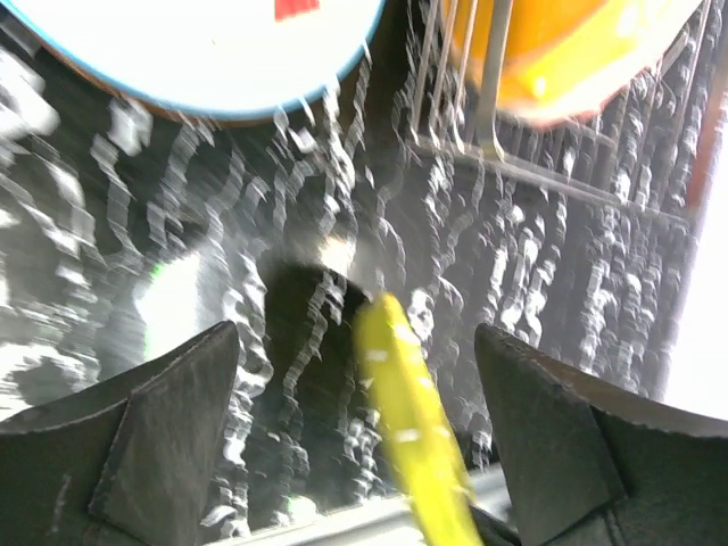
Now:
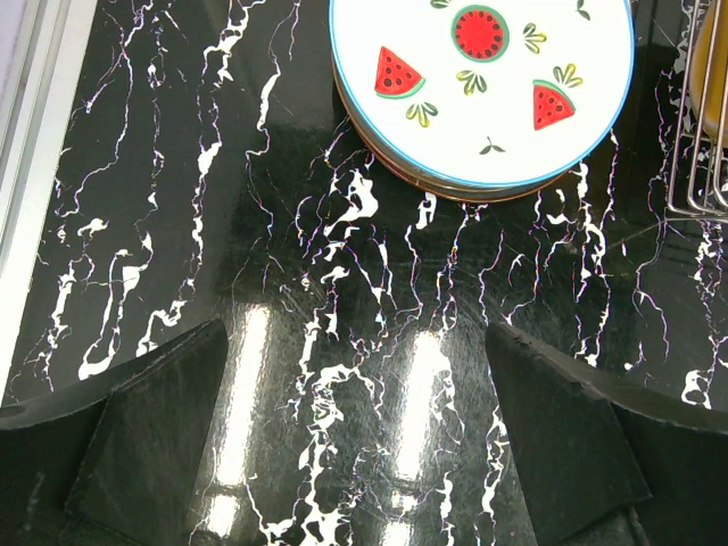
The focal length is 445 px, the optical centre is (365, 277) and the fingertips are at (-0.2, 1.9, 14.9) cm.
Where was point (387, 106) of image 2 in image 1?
out of view
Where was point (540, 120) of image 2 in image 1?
[282, 8]
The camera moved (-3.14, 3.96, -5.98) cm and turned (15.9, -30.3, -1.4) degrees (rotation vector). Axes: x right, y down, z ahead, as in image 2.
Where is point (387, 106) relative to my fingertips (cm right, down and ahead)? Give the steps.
Match in image 1: out of view, so can't triangulate
Estimated depth ≈ 28.1 cm
Right of the camera = (x - centre x) · depth / focal length = (387 - 365) · 28.1 / 445 = 1.4 cm
Down from the camera = (y - centre y) · depth / focal length = (106 - 277) · 28.1 / 445 = -10.8 cm
From the fingertips = (right, down, depth) - fingertips = (1.4, -10.8, 28.1) - (-0.2, 1.9, 14.9) = (1.6, -12.7, 13.2) cm
If I closed now, would that point be between the fingertips? no
